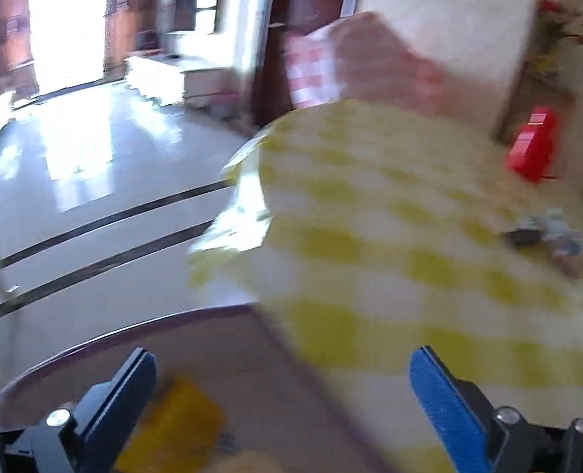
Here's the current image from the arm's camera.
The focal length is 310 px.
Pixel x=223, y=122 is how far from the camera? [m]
2.76
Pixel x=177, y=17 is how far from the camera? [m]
3.13
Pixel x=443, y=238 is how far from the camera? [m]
0.37
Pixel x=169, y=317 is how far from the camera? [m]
0.24
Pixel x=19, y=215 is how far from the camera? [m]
1.37
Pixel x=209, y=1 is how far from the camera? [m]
2.57
